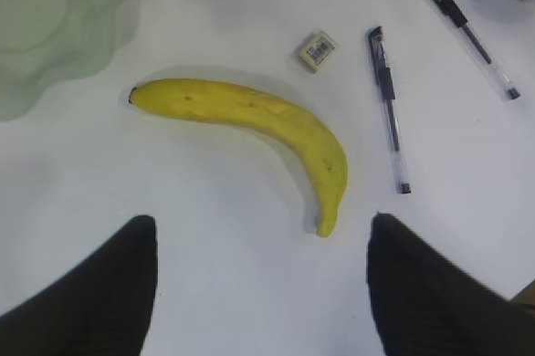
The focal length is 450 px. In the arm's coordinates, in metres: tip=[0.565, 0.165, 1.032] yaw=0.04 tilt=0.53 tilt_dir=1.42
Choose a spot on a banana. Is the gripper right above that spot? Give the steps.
Banana: pixel (255, 120)
Going straight down, the gripper lands at: (226, 213)
Gap right in the image ≈ 0.019 m
Gap up in the image ≈ 0.071 m
Image right, in the arm's axes = (cos(yaw), sin(yaw)) = (cos(0.04), sin(0.04)) = (0.999, 0.040)
Image up, in the arm's axes = (-sin(yaw), cos(yaw)) = (-0.040, 0.999)
Move = gap right × image right + gap up × image up = 0.019 × (0.999, 0.040) + 0.071 × (-0.040, 0.999) = (0.016, 0.072) m
New position = tip + move = (0.565, 0.165) + (0.016, 0.072) = (0.581, 0.237) m
Length of the move = √(0.016² + 0.072²) = 0.074 m
Lined up (within 0.02 m)? 0.074 ≥ 0.02, so no
